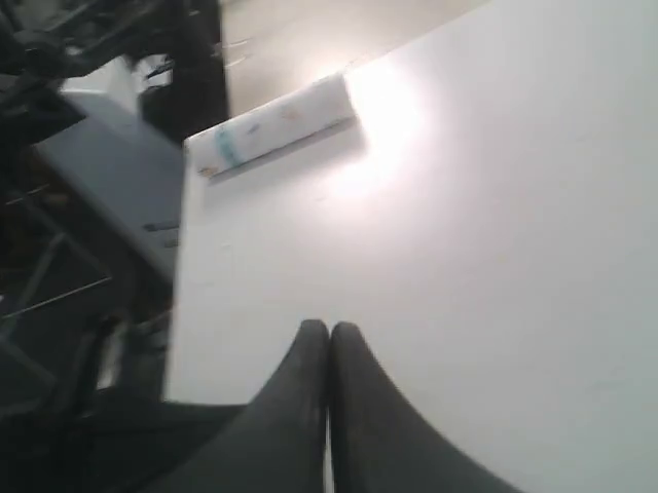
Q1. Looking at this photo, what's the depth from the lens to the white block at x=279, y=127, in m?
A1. Its depth is about 0.741 metres.

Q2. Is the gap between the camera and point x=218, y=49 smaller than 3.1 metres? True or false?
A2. true

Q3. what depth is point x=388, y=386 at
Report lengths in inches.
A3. Roughly 3.5 inches.

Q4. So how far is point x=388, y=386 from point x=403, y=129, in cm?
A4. Close to 62.5 centimetres.

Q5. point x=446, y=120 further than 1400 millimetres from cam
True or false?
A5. false

